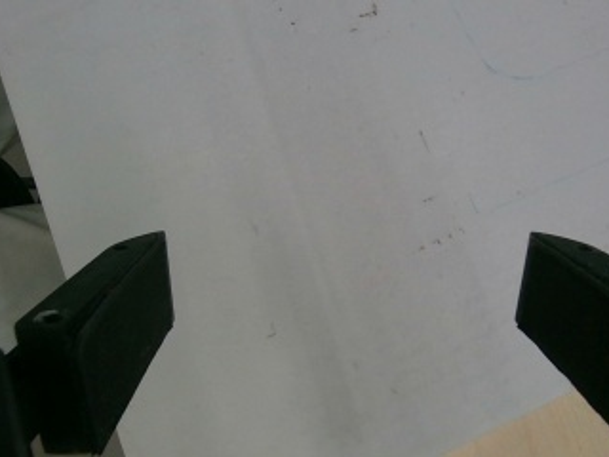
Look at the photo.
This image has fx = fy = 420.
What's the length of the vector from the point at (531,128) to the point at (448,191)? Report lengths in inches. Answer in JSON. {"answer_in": 3.0}
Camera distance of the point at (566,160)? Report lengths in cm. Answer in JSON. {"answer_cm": 27.5}
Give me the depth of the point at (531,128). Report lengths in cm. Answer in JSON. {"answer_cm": 27.7}
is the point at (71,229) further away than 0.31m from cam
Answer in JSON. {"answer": false}
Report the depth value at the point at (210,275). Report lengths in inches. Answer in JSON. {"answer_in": 9.7}
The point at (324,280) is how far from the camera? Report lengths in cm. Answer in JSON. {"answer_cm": 25.1}
